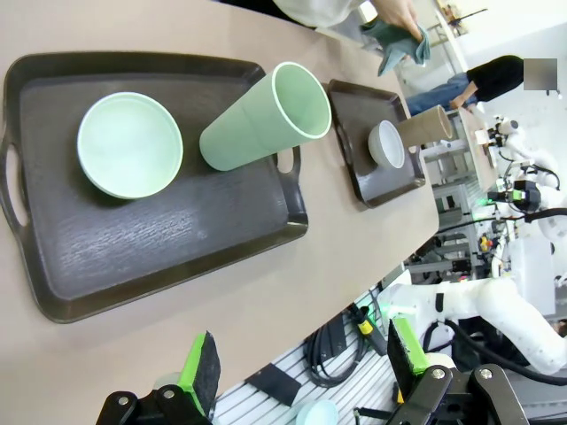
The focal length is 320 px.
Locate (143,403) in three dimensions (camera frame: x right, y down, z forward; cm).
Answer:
(-4.6, 6.2, 8.7)

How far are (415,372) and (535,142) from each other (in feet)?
16.353

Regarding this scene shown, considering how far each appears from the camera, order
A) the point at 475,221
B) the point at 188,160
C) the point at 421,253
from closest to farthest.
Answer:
the point at 188,160, the point at 475,221, the point at 421,253

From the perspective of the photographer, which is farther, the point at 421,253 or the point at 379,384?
the point at 421,253

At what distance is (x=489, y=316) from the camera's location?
0.691m

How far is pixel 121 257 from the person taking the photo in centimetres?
31.6

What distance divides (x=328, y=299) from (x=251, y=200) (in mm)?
225

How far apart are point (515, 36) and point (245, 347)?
13.430ft

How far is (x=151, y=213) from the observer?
0.349m

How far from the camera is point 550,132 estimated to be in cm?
321.7

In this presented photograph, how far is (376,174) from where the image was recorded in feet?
2.378

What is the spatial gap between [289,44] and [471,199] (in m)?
2.138

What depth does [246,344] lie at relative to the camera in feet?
1.350

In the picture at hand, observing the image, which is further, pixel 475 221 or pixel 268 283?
pixel 475 221

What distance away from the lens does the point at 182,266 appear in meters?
0.360

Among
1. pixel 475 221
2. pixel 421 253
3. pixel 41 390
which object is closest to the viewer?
pixel 41 390

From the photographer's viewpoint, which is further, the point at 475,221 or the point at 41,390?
the point at 475,221

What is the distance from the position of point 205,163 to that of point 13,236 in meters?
0.256

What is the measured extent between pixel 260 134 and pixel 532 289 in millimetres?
2570

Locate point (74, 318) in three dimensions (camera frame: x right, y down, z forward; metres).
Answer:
(-0.197, 0.095, 0.250)

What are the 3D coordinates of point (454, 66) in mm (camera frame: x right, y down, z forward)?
(1938, -1697, 2986)

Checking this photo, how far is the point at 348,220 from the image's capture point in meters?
0.622

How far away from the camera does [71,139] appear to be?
0.958 feet
